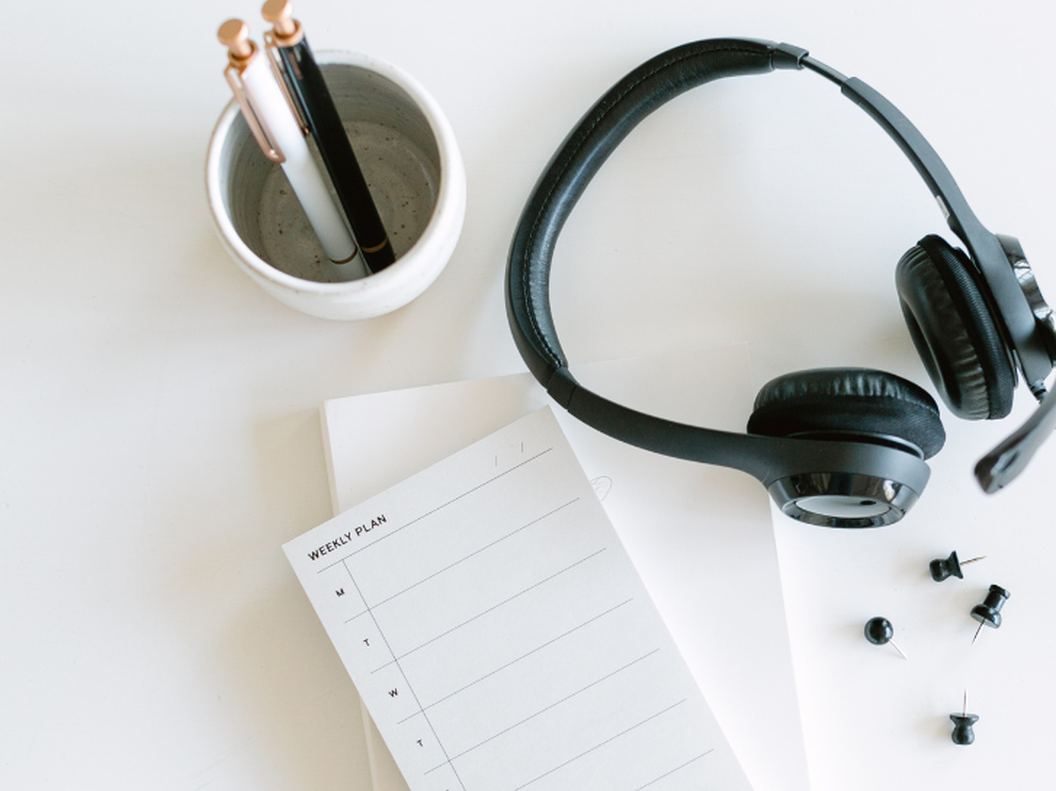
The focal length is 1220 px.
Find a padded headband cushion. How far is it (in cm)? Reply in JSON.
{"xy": [589, 163], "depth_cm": 45.2}
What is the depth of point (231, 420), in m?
0.464
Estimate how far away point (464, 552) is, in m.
0.454
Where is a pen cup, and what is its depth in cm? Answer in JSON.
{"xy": [391, 174], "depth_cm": 44.7}
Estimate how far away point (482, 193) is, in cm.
47.7
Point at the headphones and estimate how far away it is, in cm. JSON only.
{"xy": [824, 410], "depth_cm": 41.1}
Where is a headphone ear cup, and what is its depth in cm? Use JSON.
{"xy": [850, 408], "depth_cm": 41.0}
